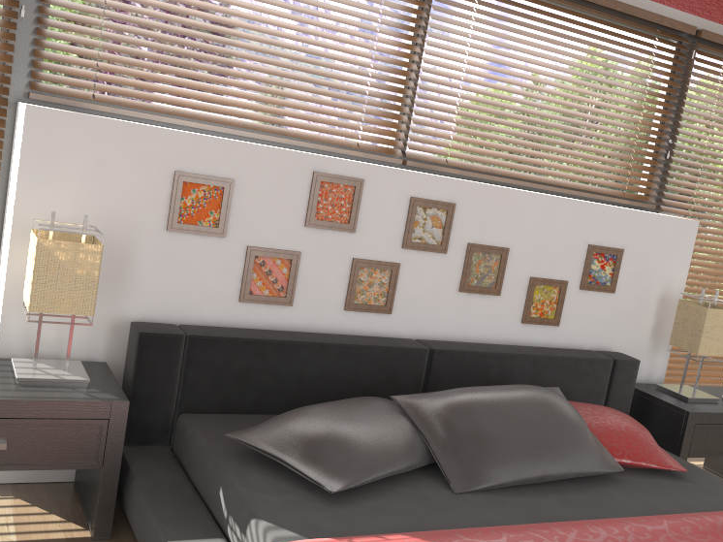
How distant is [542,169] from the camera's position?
3.85 metres

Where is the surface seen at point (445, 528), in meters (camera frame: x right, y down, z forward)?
(0.22, 0.68, 2.24)

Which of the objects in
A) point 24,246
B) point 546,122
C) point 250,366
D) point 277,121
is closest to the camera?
point 24,246

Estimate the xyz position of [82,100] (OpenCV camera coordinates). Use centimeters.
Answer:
(-95, -58, 299)

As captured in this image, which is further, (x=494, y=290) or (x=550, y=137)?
(x=550, y=137)

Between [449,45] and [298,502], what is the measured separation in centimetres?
210

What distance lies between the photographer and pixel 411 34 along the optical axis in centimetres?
350

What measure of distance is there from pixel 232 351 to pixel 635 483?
142 cm

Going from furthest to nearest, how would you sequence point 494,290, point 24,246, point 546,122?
point 546,122 → point 494,290 → point 24,246

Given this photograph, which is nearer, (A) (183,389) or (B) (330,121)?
(A) (183,389)

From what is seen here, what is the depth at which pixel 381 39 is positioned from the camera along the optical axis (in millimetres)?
3383

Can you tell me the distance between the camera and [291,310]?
10.3ft

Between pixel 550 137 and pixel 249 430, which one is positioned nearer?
pixel 249 430

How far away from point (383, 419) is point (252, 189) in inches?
36.3

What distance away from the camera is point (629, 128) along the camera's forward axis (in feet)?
13.1

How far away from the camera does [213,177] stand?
9.54 feet

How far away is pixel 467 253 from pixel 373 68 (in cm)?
82

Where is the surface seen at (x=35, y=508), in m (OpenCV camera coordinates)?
(-0.99, 0.73, 2.67)

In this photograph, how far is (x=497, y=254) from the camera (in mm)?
3475

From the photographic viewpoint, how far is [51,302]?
2485mm

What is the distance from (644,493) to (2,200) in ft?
7.68

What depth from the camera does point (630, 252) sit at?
12.4 ft

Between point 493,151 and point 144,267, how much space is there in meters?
1.62
